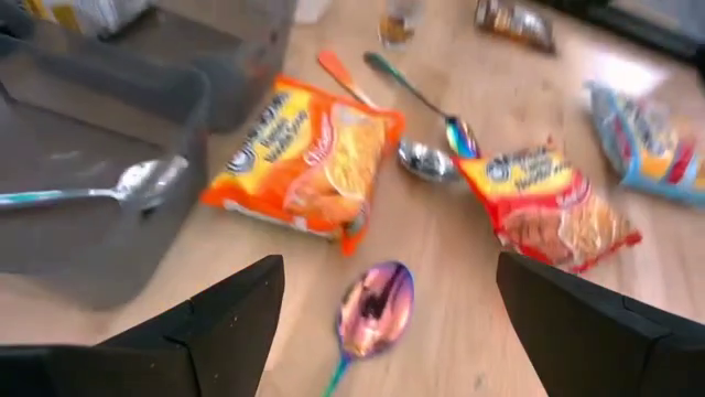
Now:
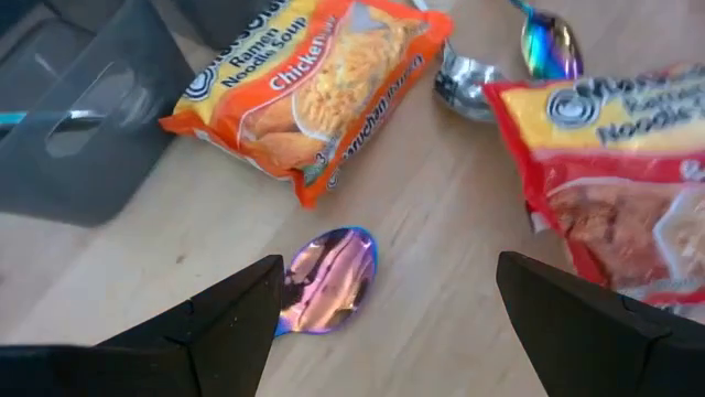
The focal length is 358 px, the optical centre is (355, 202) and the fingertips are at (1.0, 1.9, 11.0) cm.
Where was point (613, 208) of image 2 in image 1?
[539, 224]
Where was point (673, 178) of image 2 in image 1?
[556, 205]
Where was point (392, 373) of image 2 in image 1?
[436, 376]
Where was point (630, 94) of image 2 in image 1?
[521, 162]
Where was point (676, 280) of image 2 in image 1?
[576, 259]
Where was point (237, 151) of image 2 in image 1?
[283, 214]
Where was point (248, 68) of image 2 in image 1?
[278, 148]
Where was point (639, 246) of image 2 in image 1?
[557, 243]
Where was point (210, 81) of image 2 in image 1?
[251, 157]
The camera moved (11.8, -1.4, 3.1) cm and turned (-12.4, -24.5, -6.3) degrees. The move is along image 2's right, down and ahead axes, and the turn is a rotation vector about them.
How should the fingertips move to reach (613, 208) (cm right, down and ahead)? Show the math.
Same point in image 1: (539, 224)
Lens distortion: small
With the camera's turn undone = (539, 224) rotated by (12.4, 24.5, 6.3) degrees = (809, 178)
Shift in x = 809 − 613 = 196 px
Pixels from centre = 809 − 355 = 454 px
Depth = (focal length × move right − pixels from centre × move ahead) / shift = (358 × 11.8 − 454 × 3.1) / 196 = (4224.4 − 1407.4) / 196 = 2817 / 196 = 14.4 cm
Right of the camera = (x − centre x) × depth / focal length = (613 − 355) × 14.4 / 358 = 10.4 cm
Down from the camera = (y − centre y) × depth / focal length = (208 − 202) × 14.4 / 358 = 0.2 cm
Offset = (right, down, depth) − fingertips = (10.4, 0.2, 14.4) − (1.0, 1.9, 11.0) = (9.4, -1.7, 3.4) cm
Between the fingers? no
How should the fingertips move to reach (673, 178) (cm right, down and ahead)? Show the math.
Same point in image 1: (556, 205)
Lens distortion: small
With the camera's turn undone = (556, 205) rotated by (12.4, 24.5, 6.3) degrees = (855, 153)
Shift in x = 855 − 673 = 182 px
Pixels from centre = 855 − 355 = 500 px
Depth = (focal length × move right − pixels from centre × move ahead) / shift = (358 × 11.8 − 500 × 3.1) / 182 = (4224.4 − 1550) / 182 = 2674.4 / 182 = 14.7 cm
Right of the camera ≈ 13.3 cm
Down from the camera ≈ -1.0 cm
Offset = (right, down, depth) − fingertips = (13.3, -1.0, 14.7) − (1.0, 1.9, 11.0) = (12.3, -2.9, 3.7) cm
Between the fingers? no
